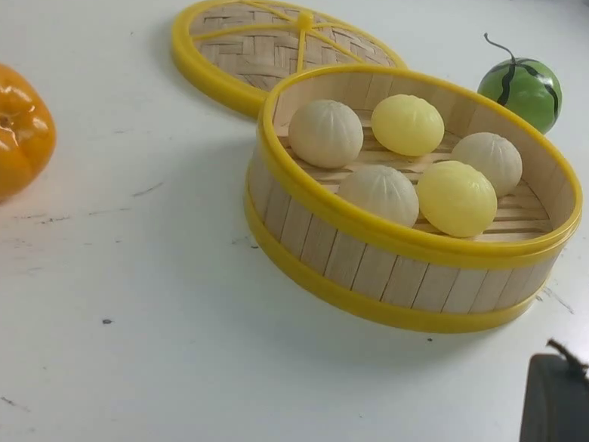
Q: Depth of pixel <12, 16> from the viewer, in metres? Answer in a sentence.
A: The image puts pixel <12, 16> at a depth of 0.592 m.
Q: Tell me the distance from the viewpoint to pixel <336, 8>. (Unit: metres) Answer in a sentence.
A: From where the picture was taken, pixel <336, 8> is about 0.777 m away.
Q: Where along the depth axis is pixel <184, 143>, counting from the camera, in metres? Answer in a sentence.
A: The range from the camera to pixel <184, 143> is 0.497 m.
